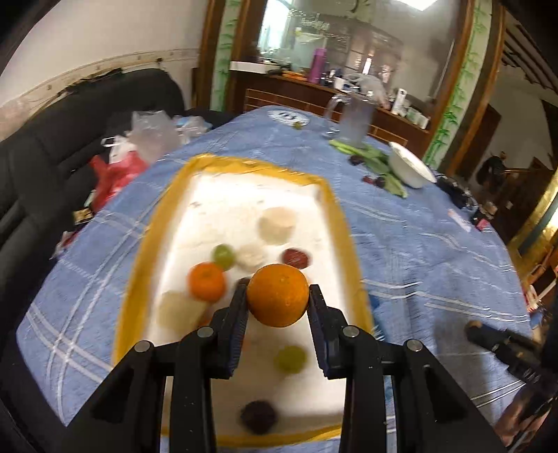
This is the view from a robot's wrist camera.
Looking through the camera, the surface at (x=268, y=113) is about 21.9 inches away.
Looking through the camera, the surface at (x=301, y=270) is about 8.9 inches away.
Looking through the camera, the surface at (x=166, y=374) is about 2.4 inches away.
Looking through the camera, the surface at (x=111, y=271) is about 6.3 inches away.
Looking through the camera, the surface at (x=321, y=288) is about 8.4 inches away.
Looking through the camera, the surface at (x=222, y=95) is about 49.5 inches away.
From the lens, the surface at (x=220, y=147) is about 14.1 inches away.
